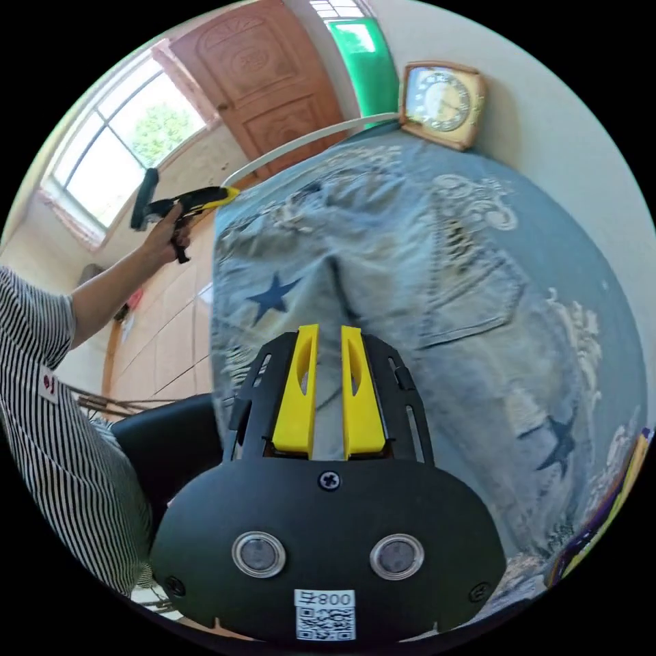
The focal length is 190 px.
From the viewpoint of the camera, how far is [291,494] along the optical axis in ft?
0.135

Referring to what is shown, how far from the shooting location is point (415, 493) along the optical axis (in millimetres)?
40

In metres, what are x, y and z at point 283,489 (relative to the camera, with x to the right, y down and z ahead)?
(-0.012, 0.042, 0.042)

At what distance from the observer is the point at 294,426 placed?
0.066m

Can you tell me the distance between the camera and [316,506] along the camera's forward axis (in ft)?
0.126

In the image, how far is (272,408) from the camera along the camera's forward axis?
71mm

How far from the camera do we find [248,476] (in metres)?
0.044

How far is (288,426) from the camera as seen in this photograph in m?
0.066

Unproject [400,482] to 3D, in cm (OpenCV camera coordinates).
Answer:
(2.1, 4.2, 4.3)

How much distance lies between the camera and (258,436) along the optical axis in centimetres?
6.1

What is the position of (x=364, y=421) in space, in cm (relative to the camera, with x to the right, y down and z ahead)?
(1.5, 3.2, 6.7)

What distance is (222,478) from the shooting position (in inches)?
1.68
